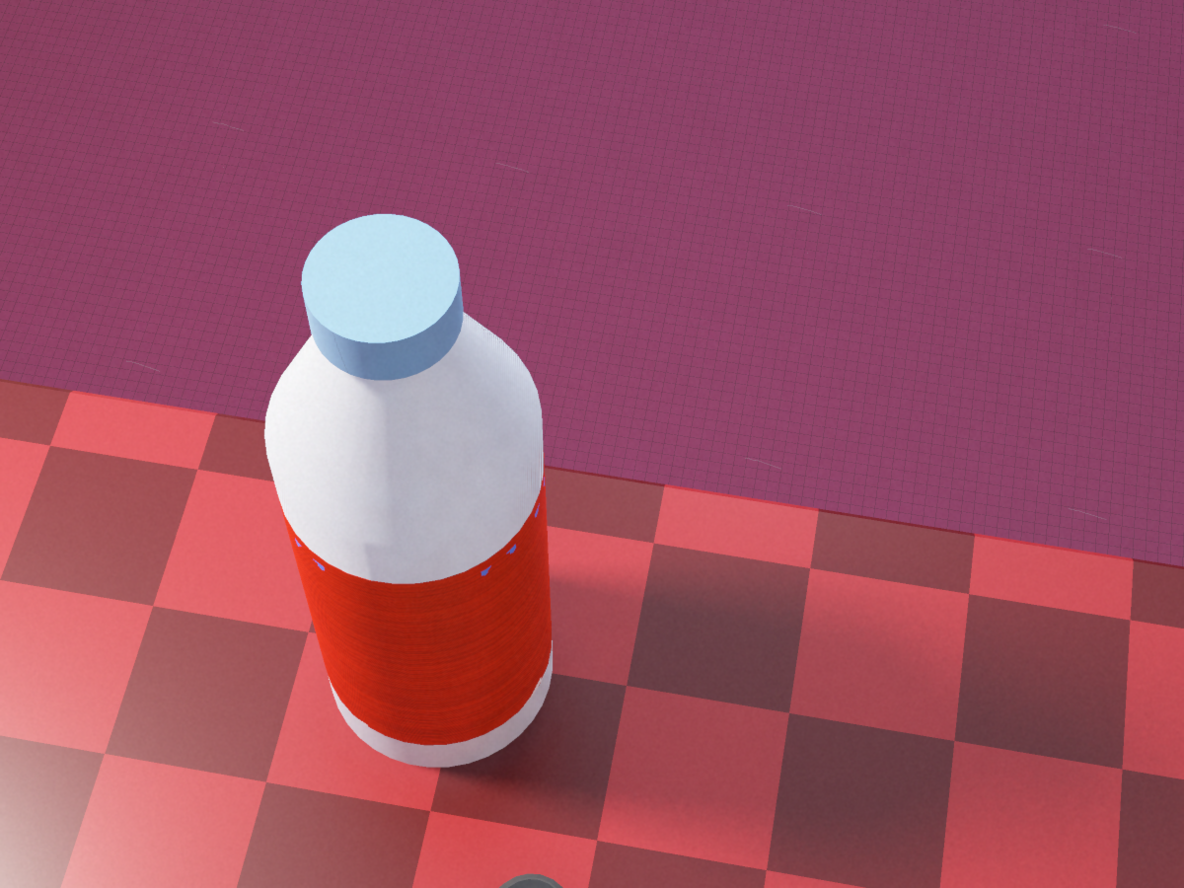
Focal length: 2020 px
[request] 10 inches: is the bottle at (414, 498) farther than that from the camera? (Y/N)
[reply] Y
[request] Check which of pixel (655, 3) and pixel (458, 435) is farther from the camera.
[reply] Pixel (655, 3), I'd say.
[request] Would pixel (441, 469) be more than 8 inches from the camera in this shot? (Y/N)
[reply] Y
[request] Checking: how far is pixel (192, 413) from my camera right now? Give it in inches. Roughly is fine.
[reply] That's 23 inches.
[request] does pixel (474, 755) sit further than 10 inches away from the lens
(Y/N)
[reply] Y
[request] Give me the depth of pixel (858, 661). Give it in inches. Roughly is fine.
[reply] Its depth is about 21 inches.
